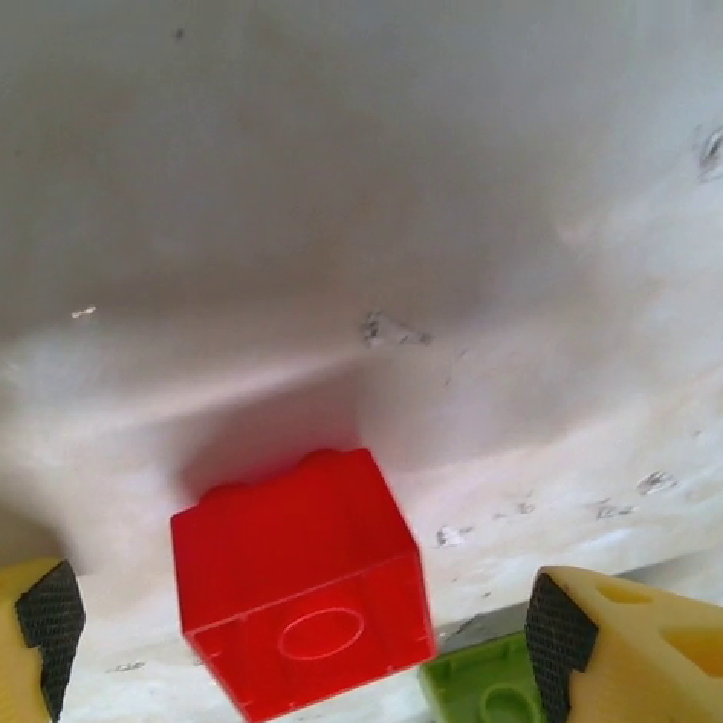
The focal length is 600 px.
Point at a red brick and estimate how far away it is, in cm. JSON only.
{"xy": [300, 589], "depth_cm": 7.7}
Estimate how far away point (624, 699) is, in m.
0.067
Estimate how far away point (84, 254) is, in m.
0.067
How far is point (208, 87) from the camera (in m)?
0.060
